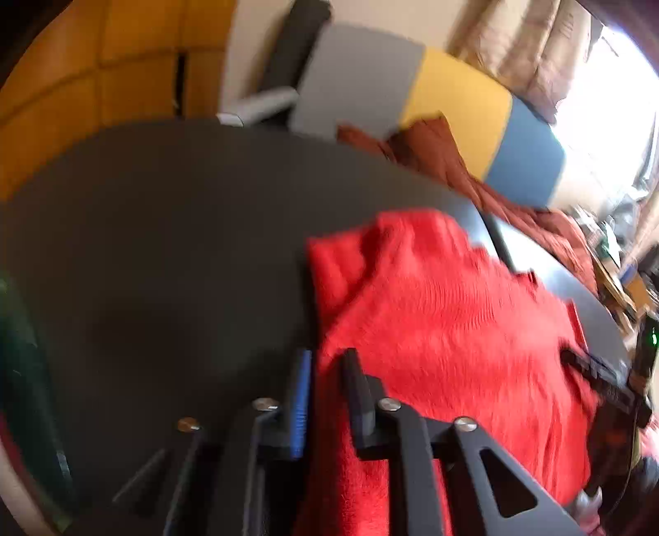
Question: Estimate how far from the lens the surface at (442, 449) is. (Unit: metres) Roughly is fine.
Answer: 0.06 m

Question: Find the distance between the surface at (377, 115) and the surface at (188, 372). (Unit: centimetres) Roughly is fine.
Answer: 92 cm

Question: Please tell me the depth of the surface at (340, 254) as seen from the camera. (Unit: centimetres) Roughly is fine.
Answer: 19 cm

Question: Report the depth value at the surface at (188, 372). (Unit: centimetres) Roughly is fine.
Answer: 12 cm

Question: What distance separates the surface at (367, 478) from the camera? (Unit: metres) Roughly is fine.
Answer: 0.09 m

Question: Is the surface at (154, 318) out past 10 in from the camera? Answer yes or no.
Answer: No

